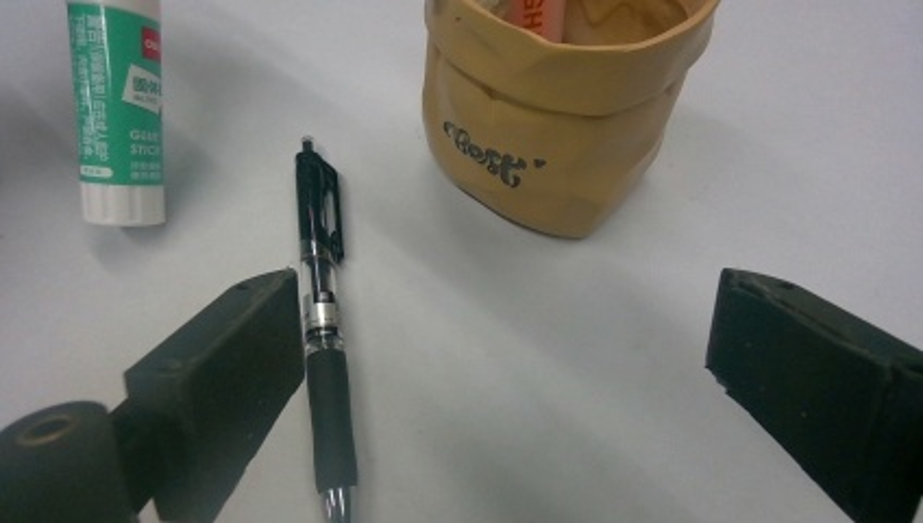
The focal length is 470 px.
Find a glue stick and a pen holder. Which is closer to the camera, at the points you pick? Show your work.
Glue stick: at (116, 112), depth ≈ 15.9 cm
Pen holder: at (545, 142), depth ≈ 12.8 cm
Depths: 12.8 < 15.9
Closer: pen holder
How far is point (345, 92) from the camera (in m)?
0.218
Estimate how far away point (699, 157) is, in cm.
18.3
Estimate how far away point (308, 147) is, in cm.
19.2
